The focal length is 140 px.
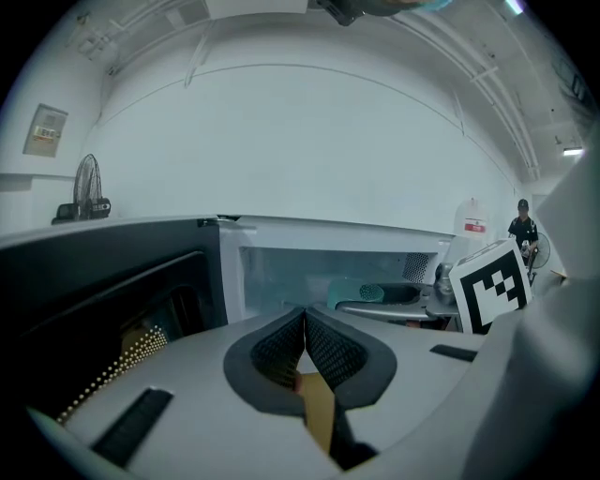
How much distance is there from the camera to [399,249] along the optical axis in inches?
6.05

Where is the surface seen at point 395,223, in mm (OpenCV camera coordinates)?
(109, -17, 144)

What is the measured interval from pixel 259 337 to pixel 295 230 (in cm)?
9.4

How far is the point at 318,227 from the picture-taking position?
0.447ft

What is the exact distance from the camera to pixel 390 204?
0.14m

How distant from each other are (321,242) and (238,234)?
0.08 m

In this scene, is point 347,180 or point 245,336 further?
point 347,180

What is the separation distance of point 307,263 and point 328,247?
0.29 meters

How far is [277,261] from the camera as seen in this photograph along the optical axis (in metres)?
0.41

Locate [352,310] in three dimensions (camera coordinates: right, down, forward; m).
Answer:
(0.052, 0.074, 0.130)

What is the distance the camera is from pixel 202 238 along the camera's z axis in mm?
89

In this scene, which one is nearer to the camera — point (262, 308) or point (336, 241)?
point (336, 241)

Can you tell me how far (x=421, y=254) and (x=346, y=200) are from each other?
18.2 cm

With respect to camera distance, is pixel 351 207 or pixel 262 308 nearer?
pixel 351 207

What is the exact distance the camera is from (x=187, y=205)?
0.390 feet

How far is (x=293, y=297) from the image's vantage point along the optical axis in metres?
0.34

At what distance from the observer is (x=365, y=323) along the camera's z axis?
2.90 inches
